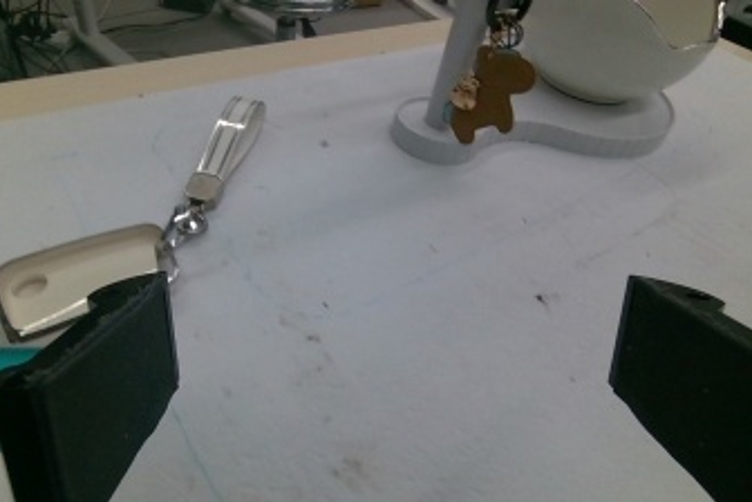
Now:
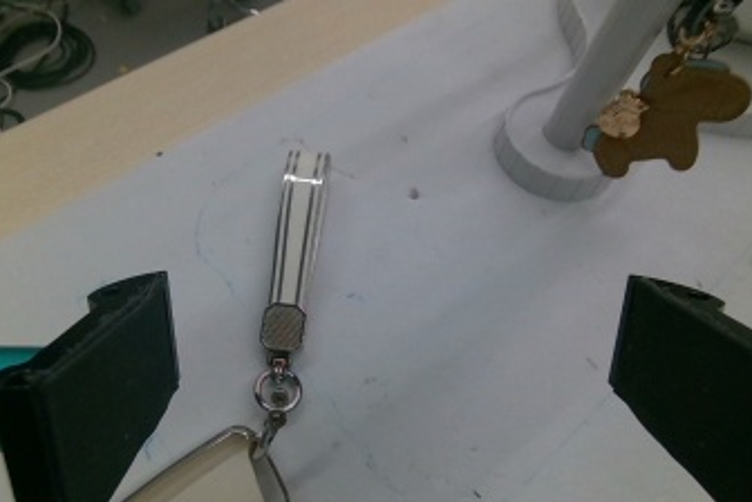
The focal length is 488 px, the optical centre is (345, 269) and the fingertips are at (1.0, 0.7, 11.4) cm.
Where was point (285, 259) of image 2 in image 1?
[214, 151]
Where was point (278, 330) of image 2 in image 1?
[199, 188]
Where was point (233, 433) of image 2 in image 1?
[148, 225]
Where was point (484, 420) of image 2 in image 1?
[343, 266]
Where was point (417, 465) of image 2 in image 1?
[284, 283]
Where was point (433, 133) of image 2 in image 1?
[347, 116]
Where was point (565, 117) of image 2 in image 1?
[434, 102]
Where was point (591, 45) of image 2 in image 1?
[445, 47]
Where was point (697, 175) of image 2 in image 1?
[534, 165]
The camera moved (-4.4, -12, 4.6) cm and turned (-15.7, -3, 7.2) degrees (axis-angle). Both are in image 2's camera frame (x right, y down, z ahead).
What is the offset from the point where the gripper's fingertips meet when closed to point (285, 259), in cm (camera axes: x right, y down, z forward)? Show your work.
In image 1: (214, 151)
Lens distortion: small
Corrected for the turn = (214, 151) rotated by (15.7, 3, -7.2) degrees = (205, 17)
Shift in y = 17 - 259 = -242 px
Pixels from centre = 17 - 269 = -252 px
Depth = (focal length × move down - pixels from centre × move ahead) / shift = (488 × (-12) - (-252) × 4.6) / (-242) = (-5856 - (-1159.2)) / (-242) = -4696.8 / (-242) = 19.4 cm
Right of the camera = (x - centre x) × depth / focal length = (285 - 345) × 19.4 / 488 = -2.4 cm
Down from the camera = (y - centre y) × depth / focal length = (259 - 269) × 19.4 / 488 = -0.4 cm
Offset = (right, down, depth) - fingertips = (-2.4, -0.4, 19.4) - (1.0, 0.7, 11.4) = (-3.4, -1.1, 8.0) cm
Would the fingertips close on that exact spot? no
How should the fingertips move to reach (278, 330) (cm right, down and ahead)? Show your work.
In image 1: (199, 188)
Lens distortion: small
Corrected for the turn = (199, 188) rotated by (15.7, 3, -7.2) degrees = (197, 63)
Shift in y = 63 - 330 = -267 px
Pixels from centre = 63 - 269 = -206 px
Depth = (focal length × move down - pixels from centre × move ahead) / shift = (488 × (-12) - (-206) × 4.6) / (-267) = (-5856 - (-947.6)) / (-267) = -4908.4 / (-267) = 18.4 cm
Right of the camera = (x - centre x) × depth / focal length = (278 - 345) × 18.4 / 488 = -2.5 cm
Down from the camera = (y - centre y) × depth / focal length = (330 - 269) × 18.4 / 488 = 2.3 cm
Offset = (right, down, depth) - fingertips = (-2.5, 2.3, 18.4) - (1.0, 0.7, 11.4) = (-3.5, 1.6, 7.0) cm
Would the fingertips close on that exact spot? no
